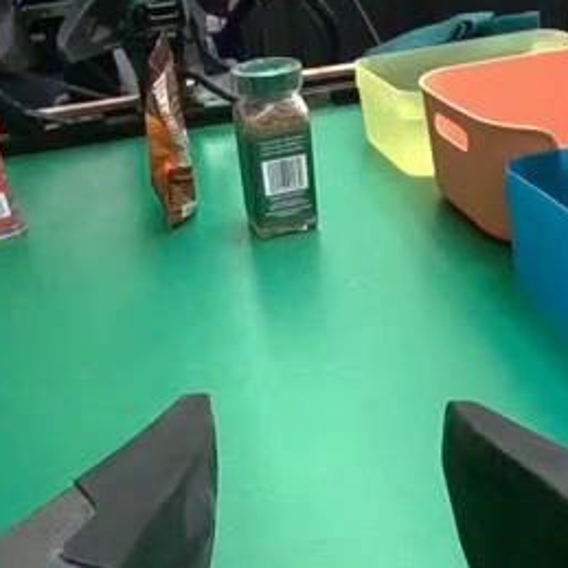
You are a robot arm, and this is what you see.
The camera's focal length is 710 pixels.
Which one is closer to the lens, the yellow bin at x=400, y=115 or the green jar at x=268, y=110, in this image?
green jar
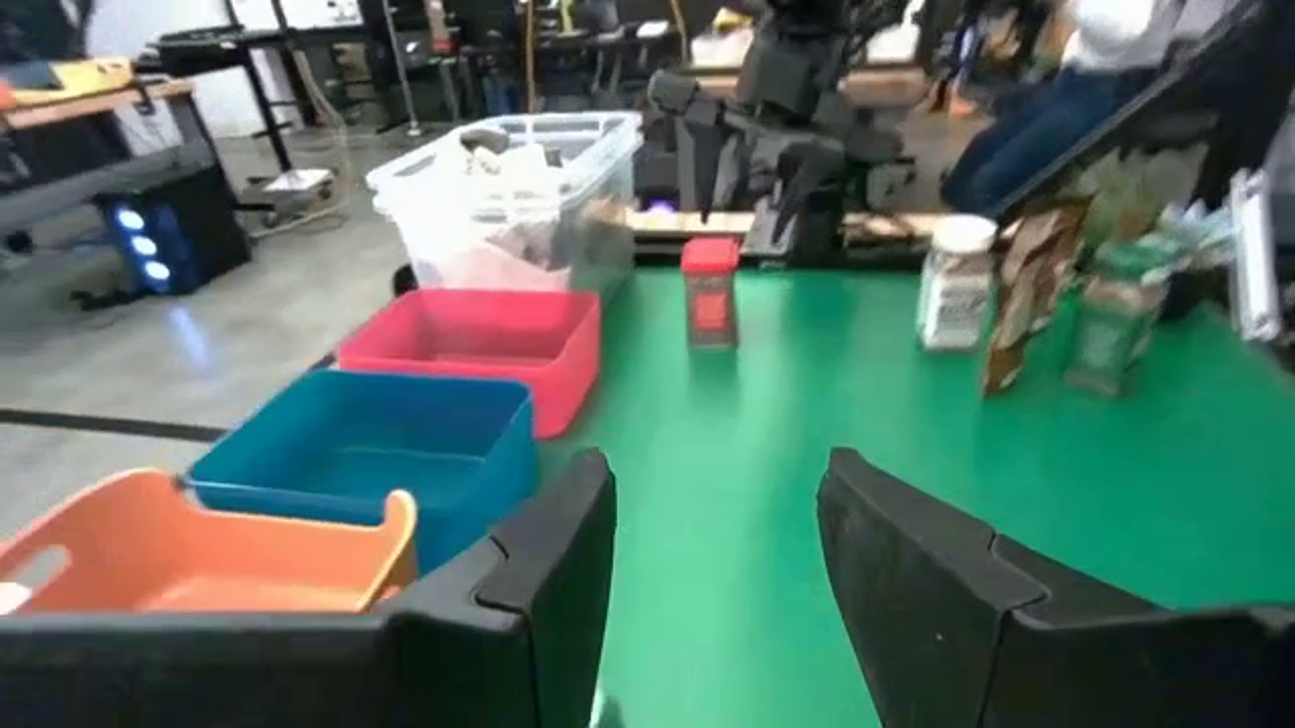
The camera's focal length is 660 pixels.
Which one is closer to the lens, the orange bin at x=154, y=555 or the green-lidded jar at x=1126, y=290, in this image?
orange bin
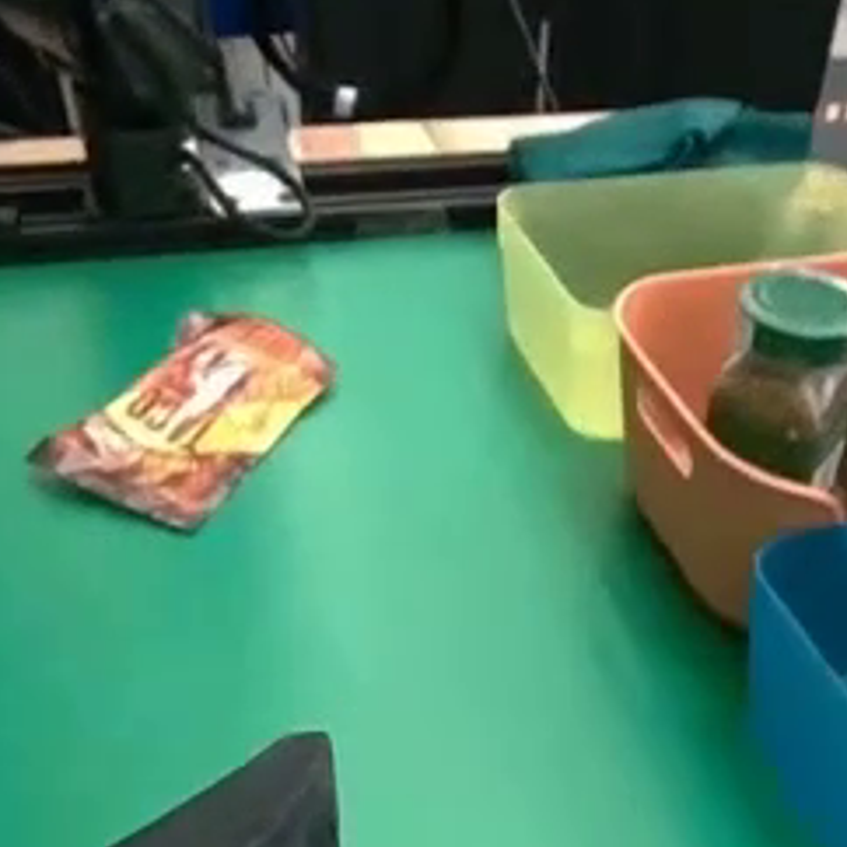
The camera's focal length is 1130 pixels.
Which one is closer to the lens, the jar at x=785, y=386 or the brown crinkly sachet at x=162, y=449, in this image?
jar
